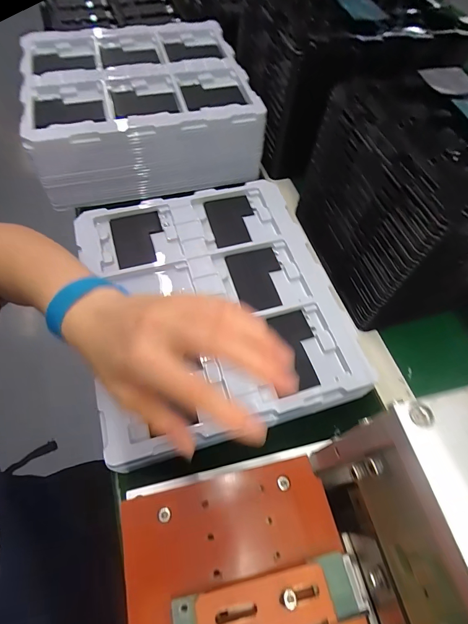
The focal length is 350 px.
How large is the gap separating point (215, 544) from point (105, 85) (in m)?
0.596

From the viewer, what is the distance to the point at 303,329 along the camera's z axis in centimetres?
39.7

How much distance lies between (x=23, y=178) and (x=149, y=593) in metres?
0.519

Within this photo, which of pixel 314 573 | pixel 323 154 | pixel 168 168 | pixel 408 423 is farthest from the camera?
pixel 168 168

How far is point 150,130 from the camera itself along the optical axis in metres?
0.455

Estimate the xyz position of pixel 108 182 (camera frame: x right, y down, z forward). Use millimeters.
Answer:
(-178, -184, 493)

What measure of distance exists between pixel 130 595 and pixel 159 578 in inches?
0.74

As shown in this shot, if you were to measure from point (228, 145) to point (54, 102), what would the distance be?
252 millimetres

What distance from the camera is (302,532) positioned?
0.234 metres

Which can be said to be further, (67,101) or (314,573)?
(67,101)

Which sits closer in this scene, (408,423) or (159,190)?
(408,423)

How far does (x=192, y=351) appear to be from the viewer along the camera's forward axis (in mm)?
192

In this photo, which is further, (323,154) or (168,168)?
(168,168)

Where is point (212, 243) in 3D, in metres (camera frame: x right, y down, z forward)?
(-0.027, -0.088, 0.448)

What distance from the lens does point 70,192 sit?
495mm

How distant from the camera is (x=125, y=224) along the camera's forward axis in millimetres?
480

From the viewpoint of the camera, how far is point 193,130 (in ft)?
1.536

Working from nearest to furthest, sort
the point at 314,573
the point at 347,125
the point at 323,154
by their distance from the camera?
the point at 314,573
the point at 347,125
the point at 323,154

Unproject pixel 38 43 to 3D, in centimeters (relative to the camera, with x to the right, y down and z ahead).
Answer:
(-30.6, -41.9, 54.5)

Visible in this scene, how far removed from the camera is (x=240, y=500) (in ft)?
0.799

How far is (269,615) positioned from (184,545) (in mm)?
64

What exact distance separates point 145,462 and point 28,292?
0.199m

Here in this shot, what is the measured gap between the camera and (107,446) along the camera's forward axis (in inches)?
12.48
